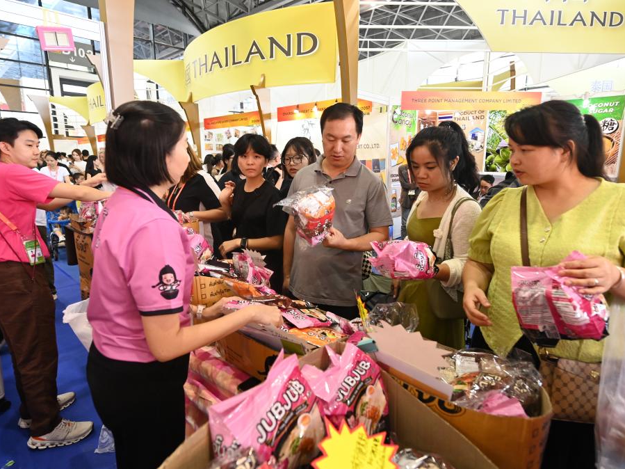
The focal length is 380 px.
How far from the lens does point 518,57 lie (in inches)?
424

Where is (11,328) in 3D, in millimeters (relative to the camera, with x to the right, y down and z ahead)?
(-1627, 506, 2072)

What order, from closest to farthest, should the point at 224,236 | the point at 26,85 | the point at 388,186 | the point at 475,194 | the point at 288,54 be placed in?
the point at 475,194 < the point at 224,236 < the point at 288,54 < the point at 388,186 < the point at 26,85

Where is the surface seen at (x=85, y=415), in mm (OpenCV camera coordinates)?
(-1503, 1202, 2537)

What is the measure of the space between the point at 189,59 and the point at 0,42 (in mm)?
4367

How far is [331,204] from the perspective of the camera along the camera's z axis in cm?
162

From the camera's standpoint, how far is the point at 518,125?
45.0 inches

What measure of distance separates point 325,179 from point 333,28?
2.25 m

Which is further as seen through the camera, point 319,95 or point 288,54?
point 319,95

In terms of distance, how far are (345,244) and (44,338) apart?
1.79m

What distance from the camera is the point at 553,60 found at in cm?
827

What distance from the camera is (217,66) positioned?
4.64 meters

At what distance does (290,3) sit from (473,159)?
545 inches

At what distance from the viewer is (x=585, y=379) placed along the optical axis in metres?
1.07

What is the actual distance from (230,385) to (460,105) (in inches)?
221

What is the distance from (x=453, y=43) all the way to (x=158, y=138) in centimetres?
1156

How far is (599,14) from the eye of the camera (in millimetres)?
3273

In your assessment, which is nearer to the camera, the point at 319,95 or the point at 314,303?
the point at 314,303

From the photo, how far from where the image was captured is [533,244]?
1.16 m

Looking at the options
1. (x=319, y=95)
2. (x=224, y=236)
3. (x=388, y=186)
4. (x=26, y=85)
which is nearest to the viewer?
(x=224, y=236)

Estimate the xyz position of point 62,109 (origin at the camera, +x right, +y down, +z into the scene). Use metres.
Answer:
(-8.88, -4.44, 13.62)

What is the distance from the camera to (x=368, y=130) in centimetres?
580

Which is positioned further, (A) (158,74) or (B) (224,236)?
(A) (158,74)
